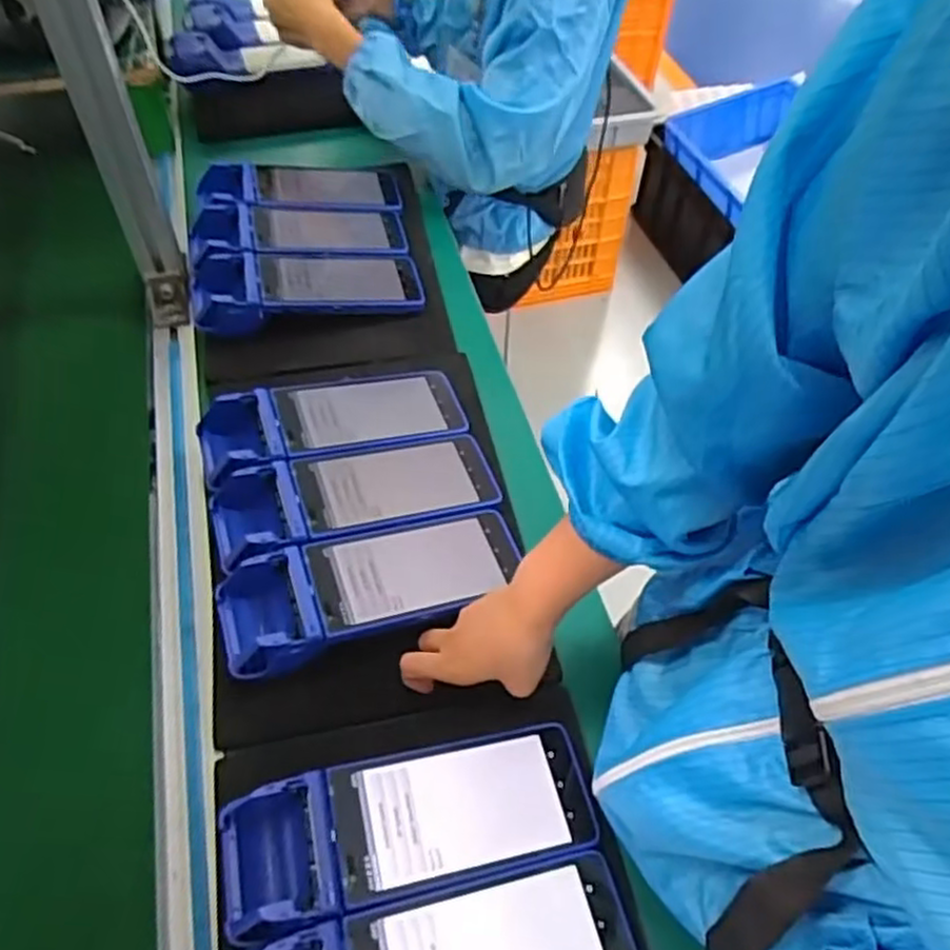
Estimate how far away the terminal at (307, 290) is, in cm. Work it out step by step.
Edges: (190, 302), (417, 271)
True size ~ 23.1 cm
Apparent size = sqrt((417 - 190)**2 + (302 - 271)**2) = 229 px
Focal length ~ 760 px
Depth = focal length * true size / apparent size = 760 * 23.1 / 229 = 76.7 cm
